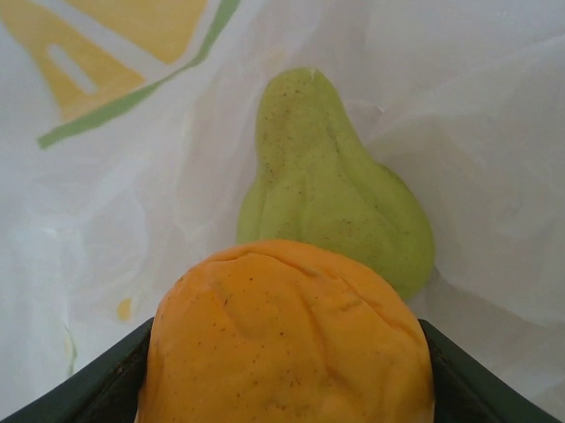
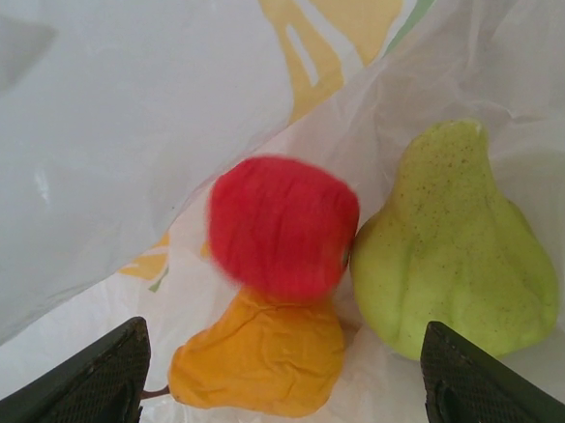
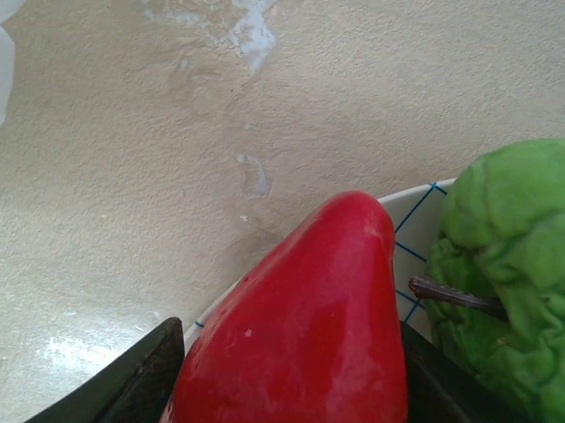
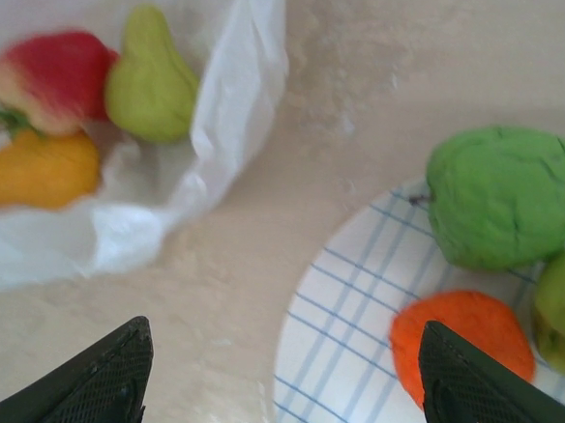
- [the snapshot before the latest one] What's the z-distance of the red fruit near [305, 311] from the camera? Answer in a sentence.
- In camera coordinates, the red fruit near [305, 311] has a depth of 7.2 cm.
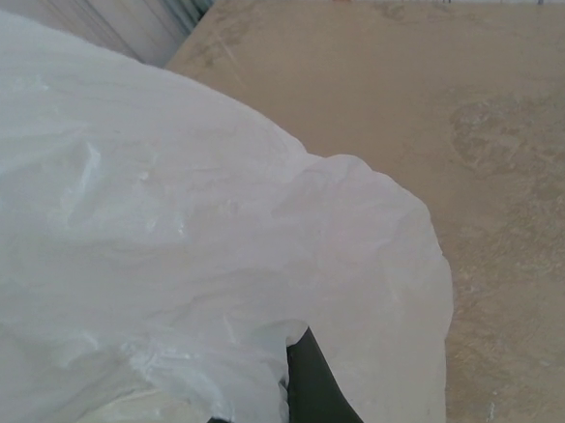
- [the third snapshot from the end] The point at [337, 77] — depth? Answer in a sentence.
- Measured from the camera, the point at [337, 77] is 11.6 cm away.
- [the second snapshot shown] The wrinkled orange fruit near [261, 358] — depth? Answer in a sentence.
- In camera coordinates, the wrinkled orange fruit near [261, 358] has a depth of 16.0 cm.
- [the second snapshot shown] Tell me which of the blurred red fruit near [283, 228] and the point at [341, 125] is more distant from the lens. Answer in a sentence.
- Checking the blurred red fruit near [283, 228] against the point at [341, 125], the farther from the camera turns out to be the point at [341, 125].
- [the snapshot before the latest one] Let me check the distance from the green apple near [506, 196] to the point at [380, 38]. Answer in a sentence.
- The 3D distance between the green apple near [506, 196] and the point at [380, 38] comes to 16.6 cm.
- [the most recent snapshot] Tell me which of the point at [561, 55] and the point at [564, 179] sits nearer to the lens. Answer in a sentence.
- Looking at the point at [561, 55] and the point at [564, 179], the camera sits closer to the point at [564, 179].
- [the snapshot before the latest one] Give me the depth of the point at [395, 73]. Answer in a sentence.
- Along the camera's viewing axis, the point at [395, 73] is 25.6 cm out.
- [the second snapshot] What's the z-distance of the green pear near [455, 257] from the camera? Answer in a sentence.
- Measured from the camera, the green pear near [455, 257] is 11.8 cm away.
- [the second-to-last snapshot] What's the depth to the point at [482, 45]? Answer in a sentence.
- The camera is separated from the point at [482, 45] by 24.0 cm.
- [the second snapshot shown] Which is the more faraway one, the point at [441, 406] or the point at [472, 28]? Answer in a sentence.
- Depth comparison of the point at [441, 406] and the point at [472, 28]: the farther is the point at [472, 28].
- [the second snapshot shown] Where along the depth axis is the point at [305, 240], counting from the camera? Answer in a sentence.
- The camera depth at the point at [305, 240] is 13.7 cm.
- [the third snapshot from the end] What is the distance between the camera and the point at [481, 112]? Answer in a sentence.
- The distance between the lens and the point at [481, 112] is 11.7 cm.
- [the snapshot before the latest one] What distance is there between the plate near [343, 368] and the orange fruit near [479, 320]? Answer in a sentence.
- Measured in 3D, the distance from the plate near [343, 368] to the orange fruit near [479, 320] is 8.6 cm.
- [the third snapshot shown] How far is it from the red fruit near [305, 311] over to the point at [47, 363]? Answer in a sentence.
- Taking depth into account, the red fruit near [305, 311] and the point at [47, 363] are 9.8 cm apart.
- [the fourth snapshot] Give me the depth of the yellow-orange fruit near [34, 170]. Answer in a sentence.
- Measured from the camera, the yellow-orange fruit near [34, 170] is 25.0 cm away.
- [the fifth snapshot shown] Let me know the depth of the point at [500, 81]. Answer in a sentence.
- Looking through the camera, the point at [500, 81] is about 34.9 cm away.
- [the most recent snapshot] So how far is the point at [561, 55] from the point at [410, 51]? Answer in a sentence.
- The actual distance between the point at [561, 55] and the point at [410, 51] is close to 13.7 cm.
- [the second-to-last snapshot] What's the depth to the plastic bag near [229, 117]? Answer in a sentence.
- The plastic bag near [229, 117] is at a depth of 17.9 cm.
